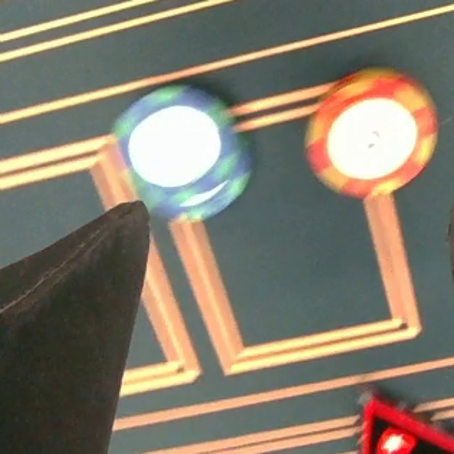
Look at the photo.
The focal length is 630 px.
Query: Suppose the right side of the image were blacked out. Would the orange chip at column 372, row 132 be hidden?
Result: Yes
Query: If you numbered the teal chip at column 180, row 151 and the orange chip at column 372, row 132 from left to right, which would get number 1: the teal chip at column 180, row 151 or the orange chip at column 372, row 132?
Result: The teal chip
